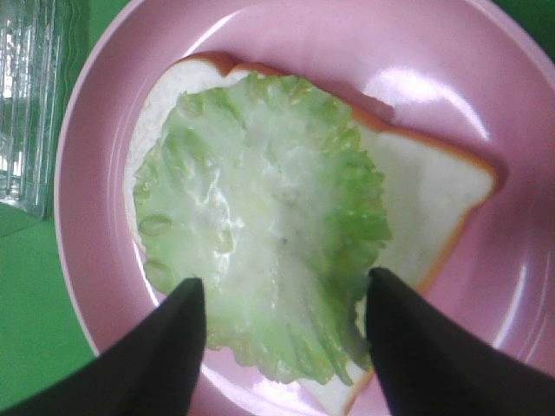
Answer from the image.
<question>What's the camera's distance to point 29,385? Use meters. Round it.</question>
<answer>roughly 0.28 m</answer>
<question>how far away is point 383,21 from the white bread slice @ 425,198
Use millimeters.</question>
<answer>roughly 62 mm</answer>
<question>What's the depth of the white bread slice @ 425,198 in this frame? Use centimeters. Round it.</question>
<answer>roughly 14 cm</answer>
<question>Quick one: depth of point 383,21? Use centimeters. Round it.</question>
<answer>roughly 15 cm</answer>
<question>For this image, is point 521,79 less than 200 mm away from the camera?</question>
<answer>yes</answer>
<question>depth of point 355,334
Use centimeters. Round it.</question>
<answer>roughly 15 cm</answer>
